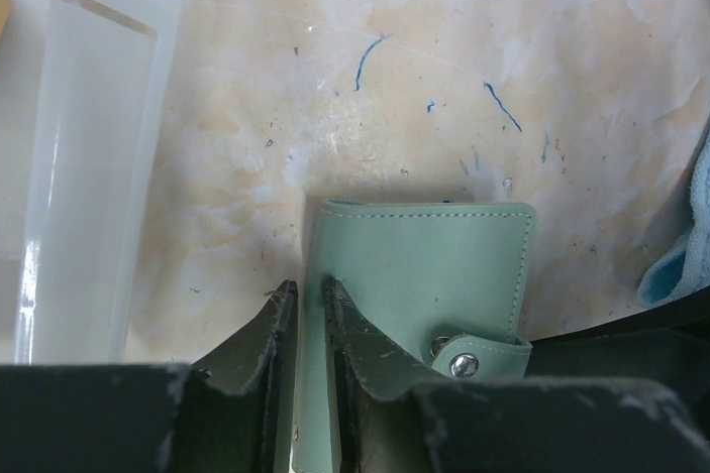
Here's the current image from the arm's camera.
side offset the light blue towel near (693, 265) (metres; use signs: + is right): 0.156
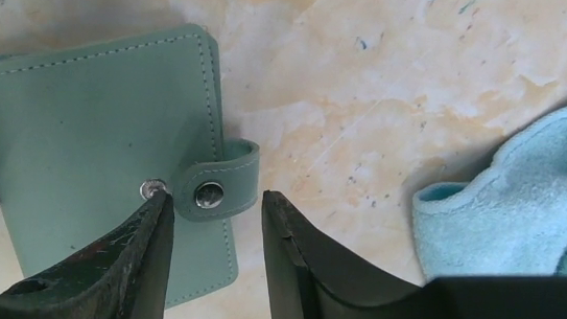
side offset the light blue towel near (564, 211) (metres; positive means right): 0.167
